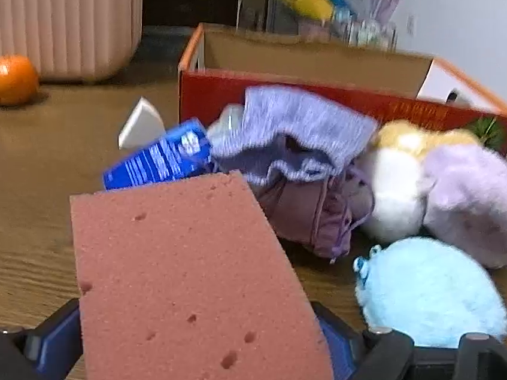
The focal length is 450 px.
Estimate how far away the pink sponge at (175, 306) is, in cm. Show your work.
True span ≈ 6.6 cm
Opposite edges: (80, 321), (303, 288)
Apparent span = √((303 − 80)² + (321 − 288)²) = 225 px
Depth = focal length × true span ÷ apparent span = 450 × 6.6 ÷ 225 = 13.2 cm
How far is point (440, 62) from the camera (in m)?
0.518
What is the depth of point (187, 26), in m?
4.717
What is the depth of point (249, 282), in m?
0.131
